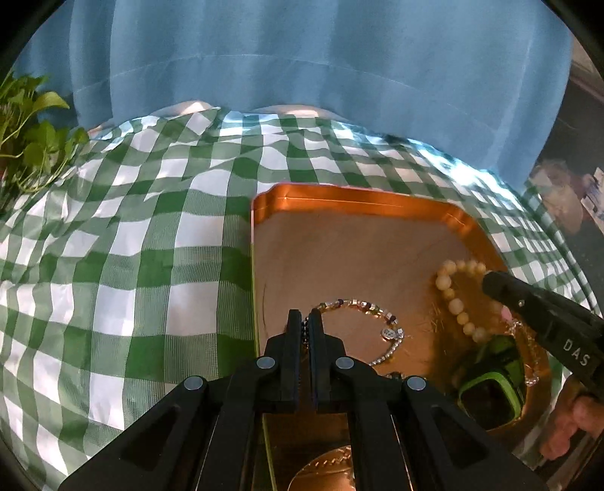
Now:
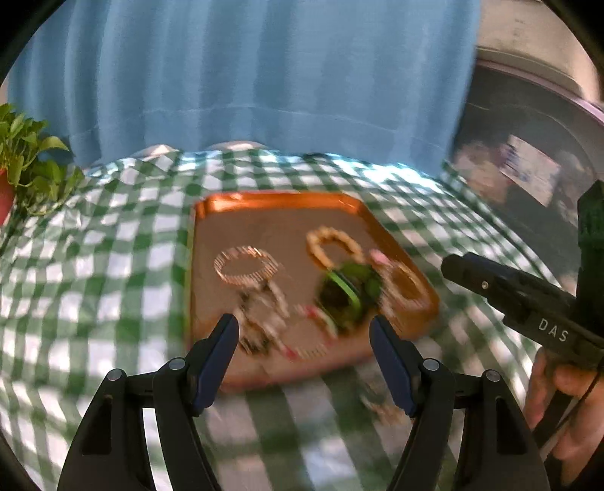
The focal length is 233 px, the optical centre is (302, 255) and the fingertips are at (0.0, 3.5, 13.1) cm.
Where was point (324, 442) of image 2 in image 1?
out of view
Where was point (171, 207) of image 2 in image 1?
[208, 196]
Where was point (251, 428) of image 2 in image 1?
out of view
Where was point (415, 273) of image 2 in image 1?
[531, 333]
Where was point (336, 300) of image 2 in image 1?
[491, 395]
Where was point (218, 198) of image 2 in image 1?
[289, 191]
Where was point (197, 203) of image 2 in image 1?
[257, 197]
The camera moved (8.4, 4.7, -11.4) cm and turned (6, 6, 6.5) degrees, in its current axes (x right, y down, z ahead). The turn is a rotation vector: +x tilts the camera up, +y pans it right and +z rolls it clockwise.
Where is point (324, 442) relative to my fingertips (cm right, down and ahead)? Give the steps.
Same point in image 1: out of view, so can't triangulate
Depth by eye ≈ 12.5 cm
Right of the camera ≈ 1.6 cm
Down from the camera ≈ 13.3 cm
Offset = (right, down, depth) − fingertips = (1.6, 13.3, 12.5) − (0.0, 3.5, 13.1) = (1.6, 9.8, -0.6) cm
If I closed now, would that point be between the fingertips? no
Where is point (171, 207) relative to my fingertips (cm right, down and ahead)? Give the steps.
Same point in image 1: (208, 196)
Lens distortion: too large to triangulate
Depth by eye ≈ 27.5 cm
Right of the camera ≈ -17.8 cm
Down from the camera ≈ -6.6 cm
Offset = (right, down, depth) − fingertips = (-17.8, -6.6, 27.5) − (0.0, 3.5, 13.1) = (-17.8, -10.1, 14.4) cm
If I closed now, would that point be between the fingertips? no
